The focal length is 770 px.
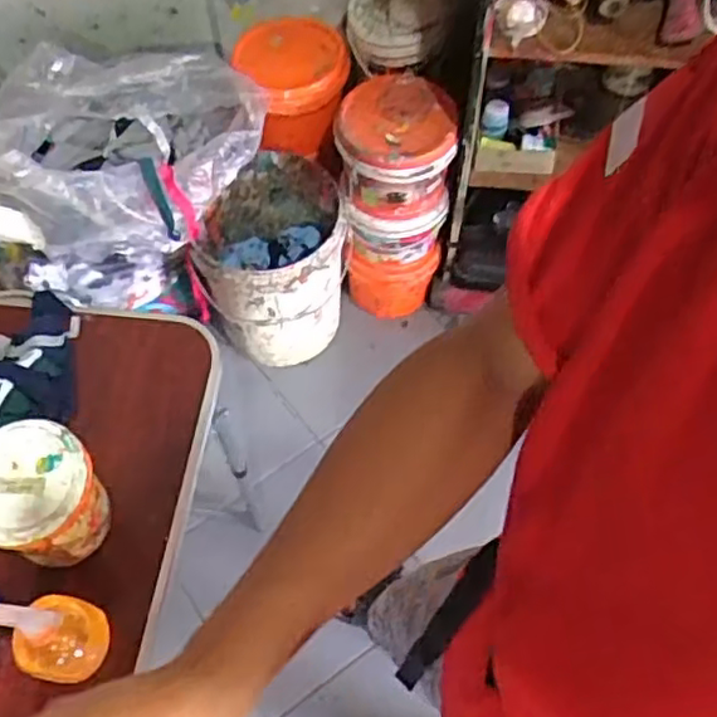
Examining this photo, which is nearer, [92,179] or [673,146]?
[673,146]

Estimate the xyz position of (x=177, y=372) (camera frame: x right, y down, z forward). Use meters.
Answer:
(-0.223, 0.018, 0.940)

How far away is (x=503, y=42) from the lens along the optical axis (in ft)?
4.024

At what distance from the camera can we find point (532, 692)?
40.1 centimetres

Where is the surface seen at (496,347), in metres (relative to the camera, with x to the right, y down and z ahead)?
(0.076, -0.006, 0.435)

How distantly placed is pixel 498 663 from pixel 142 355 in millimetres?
625

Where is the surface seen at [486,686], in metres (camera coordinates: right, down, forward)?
(0.075, 0.195, 0.459)

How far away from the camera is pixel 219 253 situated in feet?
5.373

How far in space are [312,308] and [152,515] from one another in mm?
687

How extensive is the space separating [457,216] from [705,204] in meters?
1.309

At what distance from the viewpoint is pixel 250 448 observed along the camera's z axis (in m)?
1.515

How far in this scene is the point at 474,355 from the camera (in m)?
0.442

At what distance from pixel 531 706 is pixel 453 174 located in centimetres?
118.7

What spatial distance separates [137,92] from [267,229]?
37.4cm

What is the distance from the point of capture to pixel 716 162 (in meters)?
0.272

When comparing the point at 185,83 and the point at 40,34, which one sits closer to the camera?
the point at 185,83

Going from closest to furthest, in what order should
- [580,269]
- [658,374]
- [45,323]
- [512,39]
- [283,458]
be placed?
[658,374]
[580,269]
[45,323]
[512,39]
[283,458]

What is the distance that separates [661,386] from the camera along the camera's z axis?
30.2 centimetres

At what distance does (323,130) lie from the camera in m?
1.530

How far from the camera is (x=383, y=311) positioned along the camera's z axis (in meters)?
1.787

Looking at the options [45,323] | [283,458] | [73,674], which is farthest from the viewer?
[283,458]

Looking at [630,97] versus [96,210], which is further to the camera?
[630,97]

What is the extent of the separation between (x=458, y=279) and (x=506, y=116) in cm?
34.0
